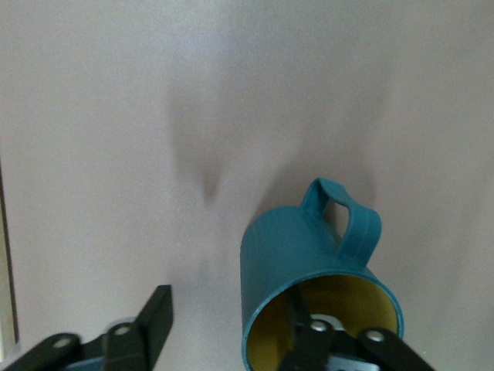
**Which side of the fingers is the cup at pixel (300,247) on, and how far over?**
right: 3.7 cm

**up or down in the cam view to aim at the cup at pixel (300,247)**
up

